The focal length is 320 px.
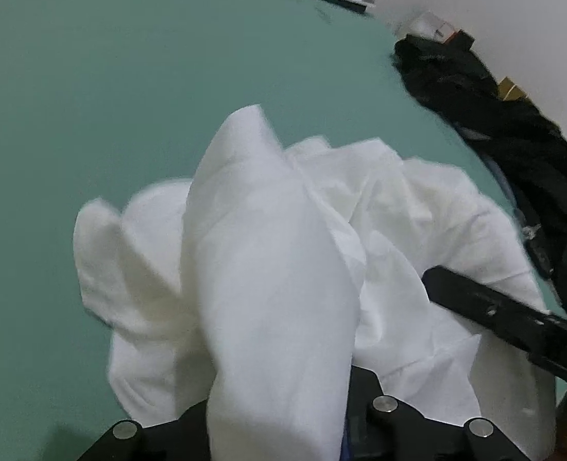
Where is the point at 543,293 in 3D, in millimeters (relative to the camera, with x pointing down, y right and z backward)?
(72, 330, -299)

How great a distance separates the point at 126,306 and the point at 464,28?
2.55m

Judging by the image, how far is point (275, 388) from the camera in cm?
7.6

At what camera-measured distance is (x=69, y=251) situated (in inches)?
5.41

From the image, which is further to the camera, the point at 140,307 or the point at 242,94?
the point at 242,94

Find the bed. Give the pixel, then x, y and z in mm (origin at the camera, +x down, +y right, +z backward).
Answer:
(48, 139), at (-68, -167, -173)

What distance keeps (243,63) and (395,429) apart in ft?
1.22

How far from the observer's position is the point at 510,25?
140.2 cm

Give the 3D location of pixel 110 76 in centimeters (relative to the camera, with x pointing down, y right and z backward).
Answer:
(-14.6, -16.1, -23.8)

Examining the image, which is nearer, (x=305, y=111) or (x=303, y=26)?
(x=305, y=111)

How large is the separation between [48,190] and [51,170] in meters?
0.02

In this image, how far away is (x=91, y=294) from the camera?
13.0 centimetres

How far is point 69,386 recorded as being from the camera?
0.10m

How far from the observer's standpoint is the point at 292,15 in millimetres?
584

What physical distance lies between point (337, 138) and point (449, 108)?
0.33 m

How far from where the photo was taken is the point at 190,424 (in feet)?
0.24

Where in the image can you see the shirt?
(274, 273)

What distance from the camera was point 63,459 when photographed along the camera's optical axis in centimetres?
8.0

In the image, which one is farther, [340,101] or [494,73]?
[494,73]
